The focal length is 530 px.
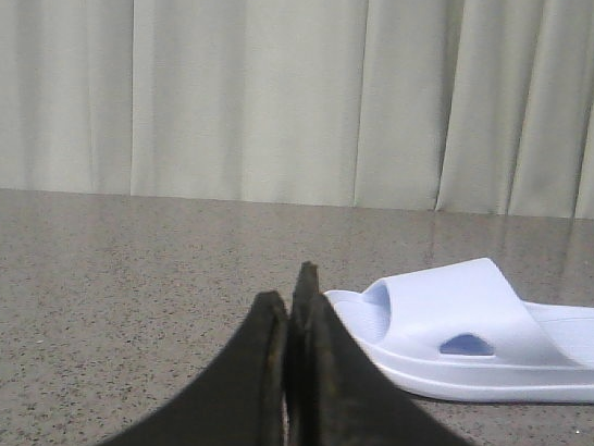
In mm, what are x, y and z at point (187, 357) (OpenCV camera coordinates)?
(-70, 86, 345)

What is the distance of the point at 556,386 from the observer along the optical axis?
0.313 m

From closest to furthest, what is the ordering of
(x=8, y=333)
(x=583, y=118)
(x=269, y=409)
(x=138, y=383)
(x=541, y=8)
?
(x=269, y=409), (x=138, y=383), (x=8, y=333), (x=541, y=8), (x=583, y=118)

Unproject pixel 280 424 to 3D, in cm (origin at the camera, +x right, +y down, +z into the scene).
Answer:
(-0.3, 3.2, 8.5)

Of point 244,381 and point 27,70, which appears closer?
point 244,381

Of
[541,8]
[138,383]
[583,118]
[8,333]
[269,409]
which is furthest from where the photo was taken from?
[583,118]

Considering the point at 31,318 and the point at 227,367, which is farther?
the point at 31,318

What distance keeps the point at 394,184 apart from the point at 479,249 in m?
0.189

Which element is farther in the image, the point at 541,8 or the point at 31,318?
the point at 541,8

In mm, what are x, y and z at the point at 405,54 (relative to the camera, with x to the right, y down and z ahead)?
(143, -223, 704)

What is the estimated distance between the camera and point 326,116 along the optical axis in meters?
0.729

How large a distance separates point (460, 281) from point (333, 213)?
383 millimetres

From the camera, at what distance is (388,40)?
2.291 ft

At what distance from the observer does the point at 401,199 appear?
76.3cm

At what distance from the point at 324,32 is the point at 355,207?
9.58 inches

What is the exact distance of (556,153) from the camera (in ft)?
2.460

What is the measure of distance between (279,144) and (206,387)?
67.7 centimetres

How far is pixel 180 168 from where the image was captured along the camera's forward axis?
2.482 feet

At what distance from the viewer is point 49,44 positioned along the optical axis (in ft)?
2.315

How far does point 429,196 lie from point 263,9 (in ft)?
1.119

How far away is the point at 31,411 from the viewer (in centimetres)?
28.6

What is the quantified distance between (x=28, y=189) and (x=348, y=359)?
78.9 cm

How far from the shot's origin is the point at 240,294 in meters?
0.448
